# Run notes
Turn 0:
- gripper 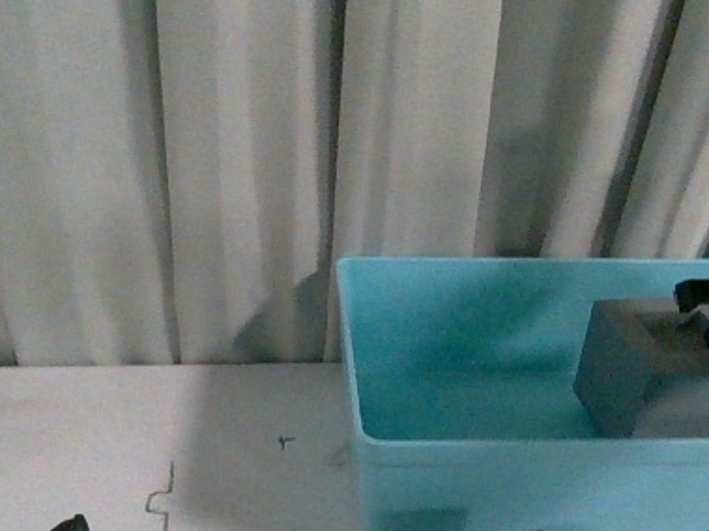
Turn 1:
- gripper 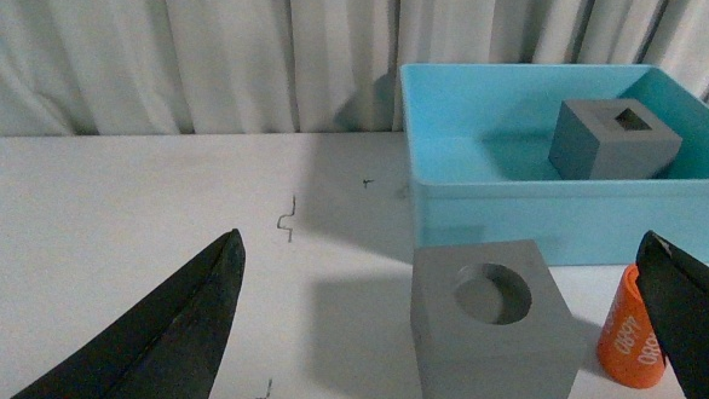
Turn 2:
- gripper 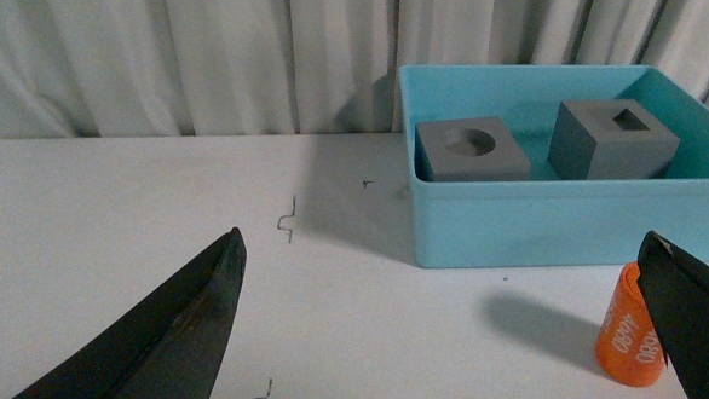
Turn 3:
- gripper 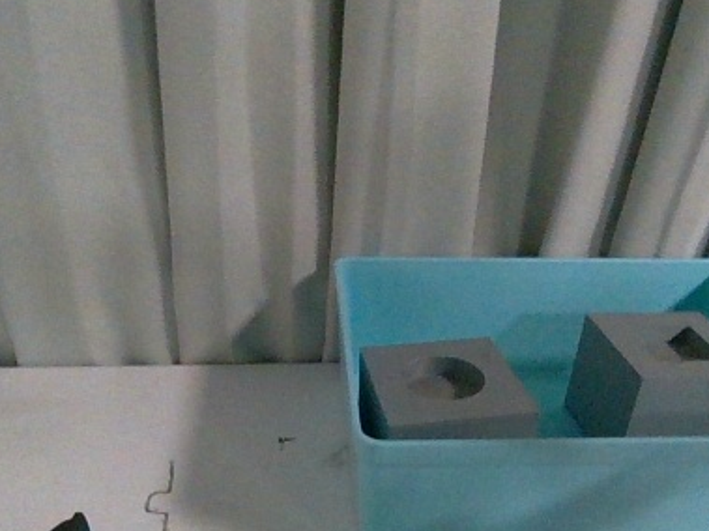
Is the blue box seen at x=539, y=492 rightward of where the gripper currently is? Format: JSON {"estimate": true}
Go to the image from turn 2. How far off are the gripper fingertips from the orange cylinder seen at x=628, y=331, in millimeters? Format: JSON {"estimate_mm": 291}
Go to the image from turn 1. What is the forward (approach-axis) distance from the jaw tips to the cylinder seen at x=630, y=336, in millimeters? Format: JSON {"estimate_mm": 132}
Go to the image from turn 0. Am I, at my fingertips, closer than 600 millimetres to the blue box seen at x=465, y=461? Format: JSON {"estimate": true}
